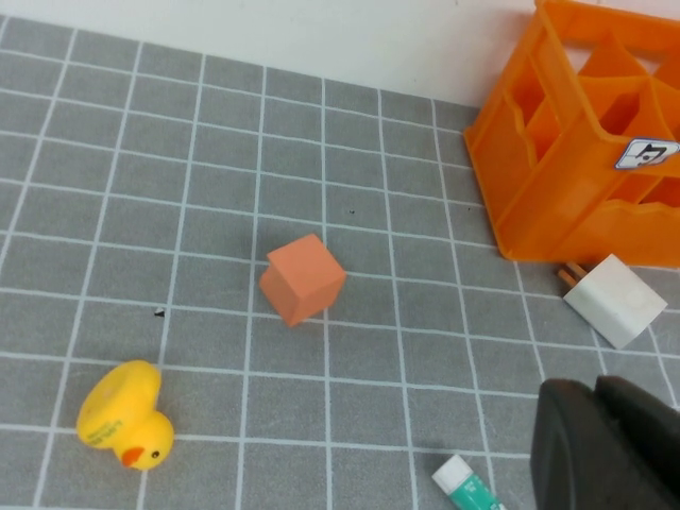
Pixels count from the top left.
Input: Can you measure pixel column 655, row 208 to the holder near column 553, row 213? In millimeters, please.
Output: 70 millimeters
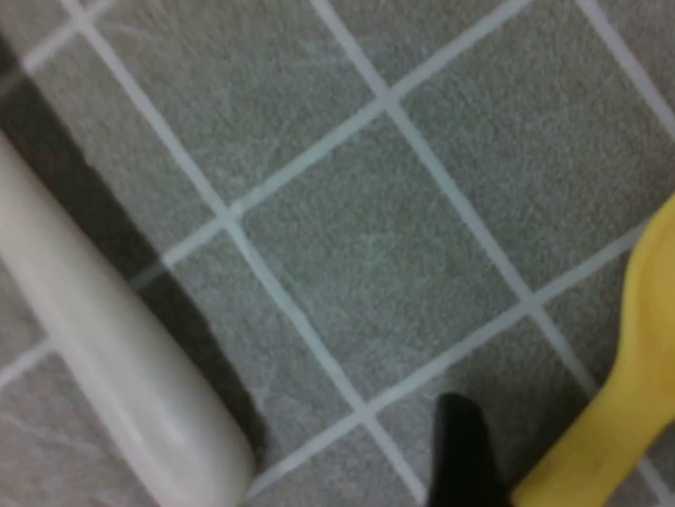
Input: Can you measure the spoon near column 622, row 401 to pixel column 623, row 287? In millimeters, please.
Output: 23 millimeters
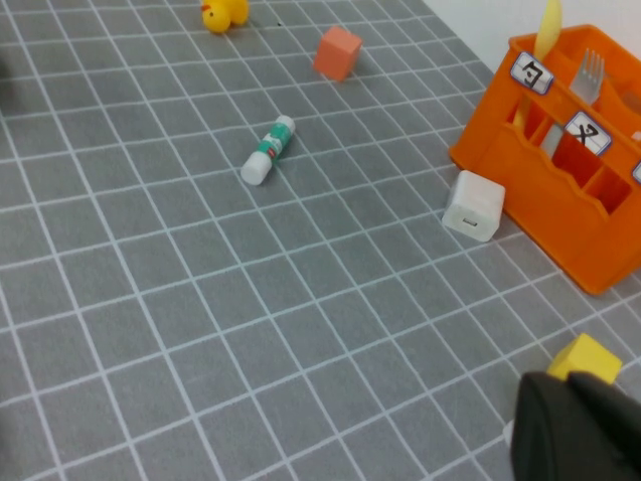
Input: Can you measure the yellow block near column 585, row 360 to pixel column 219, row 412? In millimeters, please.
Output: 273 millimeters
